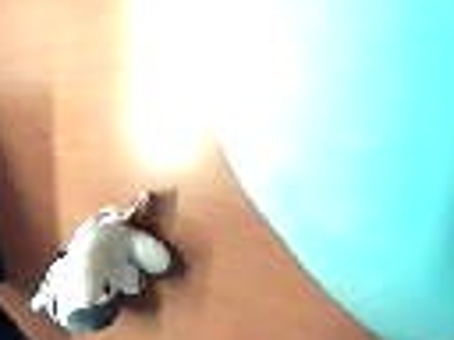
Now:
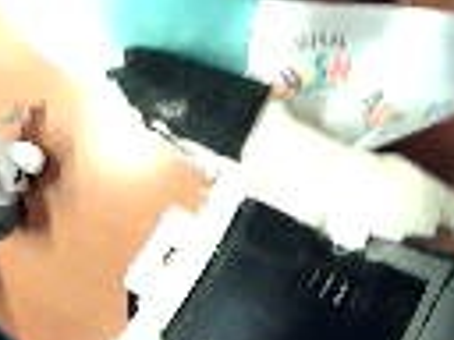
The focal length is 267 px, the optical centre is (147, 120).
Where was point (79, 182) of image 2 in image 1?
[211, 290]
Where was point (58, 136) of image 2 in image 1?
[190, 237]
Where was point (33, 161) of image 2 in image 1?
[158, 263]
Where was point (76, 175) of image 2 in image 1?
[208, 282]
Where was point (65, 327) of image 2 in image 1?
out of view
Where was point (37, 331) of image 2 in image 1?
out of view
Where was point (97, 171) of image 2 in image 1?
[241, 284]
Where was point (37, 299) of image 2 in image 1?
out of view
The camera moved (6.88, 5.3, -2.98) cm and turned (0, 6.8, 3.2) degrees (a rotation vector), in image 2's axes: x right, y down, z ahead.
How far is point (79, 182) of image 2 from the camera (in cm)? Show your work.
In image 1: (211, 290)
Lens distortion: too large to triangulate
Depth by eye ≈ 16.5 cm
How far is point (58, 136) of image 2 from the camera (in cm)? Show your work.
In image 1: (190, 237)
Lens distortion: too large to triangulate
Depth by eye ≈ 17.1 cm
